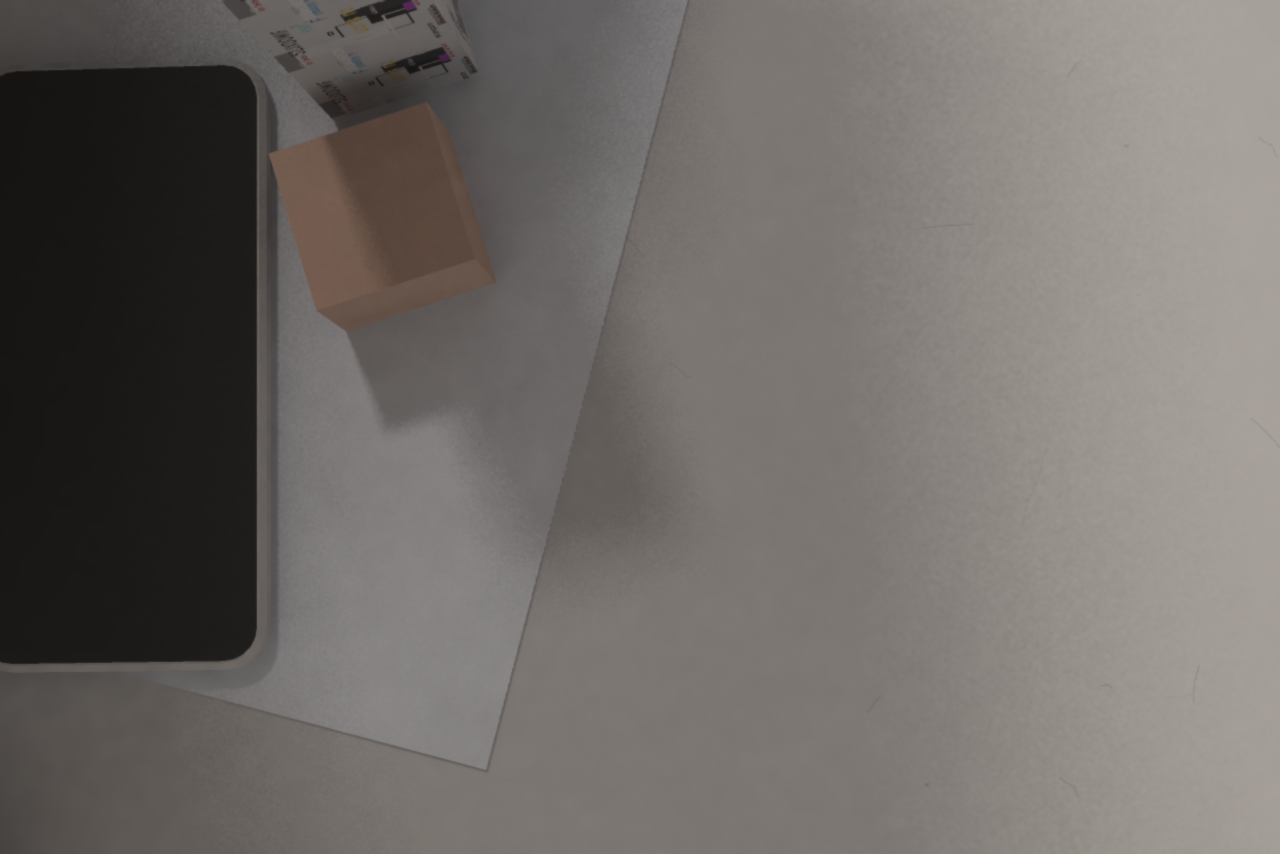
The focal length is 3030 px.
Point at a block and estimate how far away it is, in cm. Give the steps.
Position in the image: (382, 217)
Edges: (297, 245), (467, 190)
Span in the image = √((467 − 297)² + (245 − 190)²) = 179 px
Actual span ≈ 4.3 cm
Depth = focal length × actual span ÷ span in the image = 3030 × 4.3 ÷ 179 = 72.8 cm
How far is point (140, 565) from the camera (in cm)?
72.1
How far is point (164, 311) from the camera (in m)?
0.727
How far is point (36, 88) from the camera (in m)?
0.734
